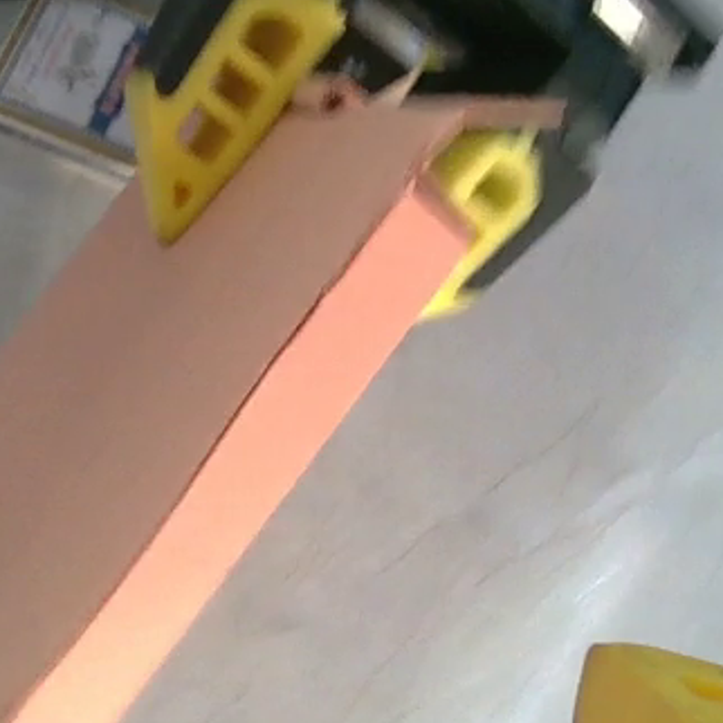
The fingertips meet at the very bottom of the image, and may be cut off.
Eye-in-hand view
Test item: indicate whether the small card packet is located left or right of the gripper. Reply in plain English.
Pretty sure it's left.
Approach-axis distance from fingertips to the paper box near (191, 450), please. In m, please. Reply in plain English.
0.049m from the fingertips.
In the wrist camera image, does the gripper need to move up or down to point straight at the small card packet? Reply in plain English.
Head up to aim at the small card packet.
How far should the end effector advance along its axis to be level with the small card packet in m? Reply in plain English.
About 0.249m.
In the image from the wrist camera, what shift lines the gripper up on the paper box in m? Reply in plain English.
0.009m to the left and 0.000m up to line up with the paper box.
